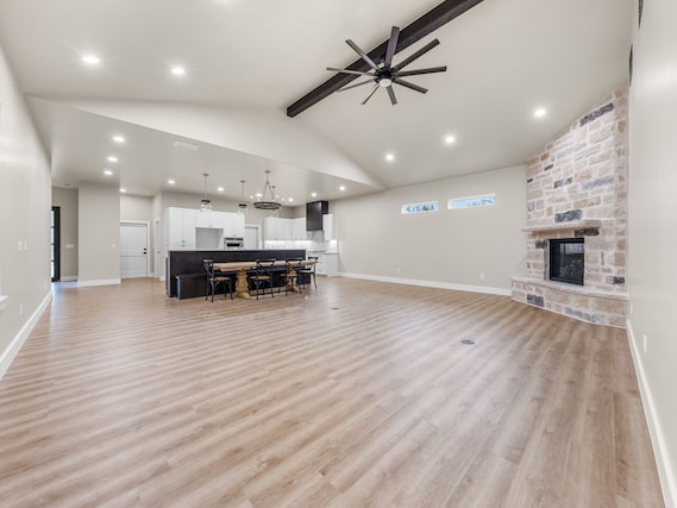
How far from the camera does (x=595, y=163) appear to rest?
14.7 feet

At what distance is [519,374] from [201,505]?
8.39 feet

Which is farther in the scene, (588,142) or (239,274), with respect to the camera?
(239,274)

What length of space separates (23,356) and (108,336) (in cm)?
73

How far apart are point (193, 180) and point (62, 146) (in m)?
2.70

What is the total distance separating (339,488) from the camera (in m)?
1.35

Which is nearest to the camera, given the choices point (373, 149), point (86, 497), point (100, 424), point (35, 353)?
point (86, 497)

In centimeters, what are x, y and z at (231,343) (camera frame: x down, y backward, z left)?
(103, -337, 123)

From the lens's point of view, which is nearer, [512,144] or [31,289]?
[31,289]

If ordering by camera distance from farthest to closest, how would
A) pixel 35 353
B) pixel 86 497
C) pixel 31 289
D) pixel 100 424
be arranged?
pixel 31 289, pixel 35 353, pixel 100 424, pixel 86 497

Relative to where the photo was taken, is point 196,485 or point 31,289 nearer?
point 196,485

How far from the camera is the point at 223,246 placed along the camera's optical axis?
9.67 metres

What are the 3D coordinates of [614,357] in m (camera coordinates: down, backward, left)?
(1.06, -2.92, -2.85)

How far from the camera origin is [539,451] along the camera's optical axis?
160 centimetres

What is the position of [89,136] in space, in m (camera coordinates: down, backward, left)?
(-1.94, -4.83, 4.07)

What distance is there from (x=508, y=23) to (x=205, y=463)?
5.13m

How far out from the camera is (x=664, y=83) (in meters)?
1.69

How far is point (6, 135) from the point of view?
9.29 feet

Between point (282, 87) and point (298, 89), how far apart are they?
338 mm

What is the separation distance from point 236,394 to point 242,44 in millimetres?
3763

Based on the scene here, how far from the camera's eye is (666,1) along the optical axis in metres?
1.58

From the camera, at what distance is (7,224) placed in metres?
2.87

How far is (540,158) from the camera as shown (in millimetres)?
5628
